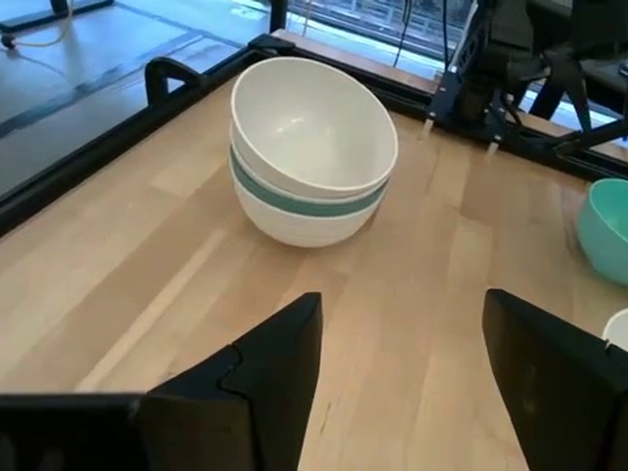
The camera is separated from the point at 501,306 by 3.7 inches.
Measured from the camera, the point at 569,123 is 36.1 inches away.
From the lens, the point at 484,242 is about 18.9 inches away.
Between the point at 127,37 and the point at 187,131, the greater distance from the camera belongs to the point at 127,37.
Between the point at 469,60 and the point at 415,94, the nearer to the camera turns out to be the point at 469,60.
